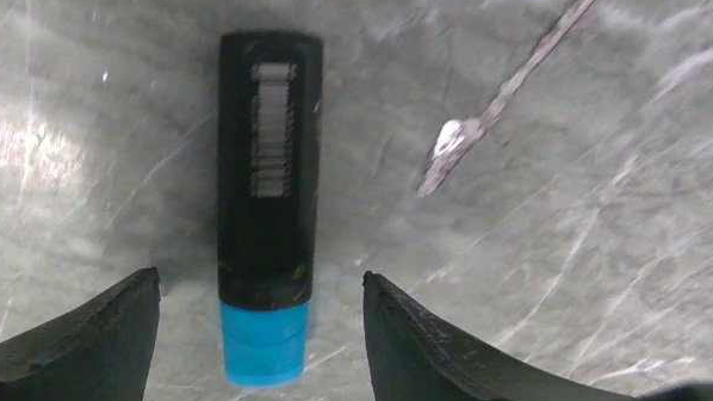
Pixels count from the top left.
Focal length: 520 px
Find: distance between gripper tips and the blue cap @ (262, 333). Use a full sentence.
Right now, the blue cap @ (262, 333) is 0.015 m from the gripper tips.
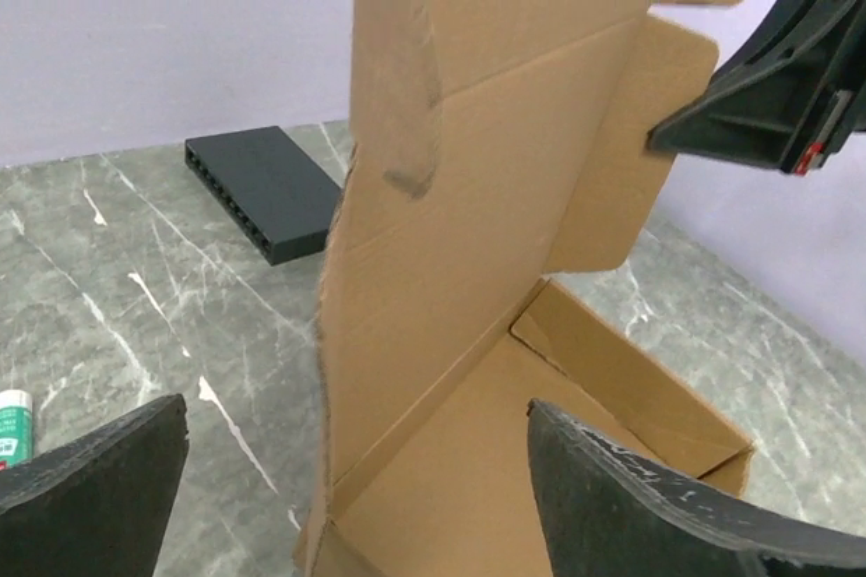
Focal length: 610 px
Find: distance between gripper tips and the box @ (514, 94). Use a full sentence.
Right now, the box @ (514, 94) is 0.157 m from the gripper tips.
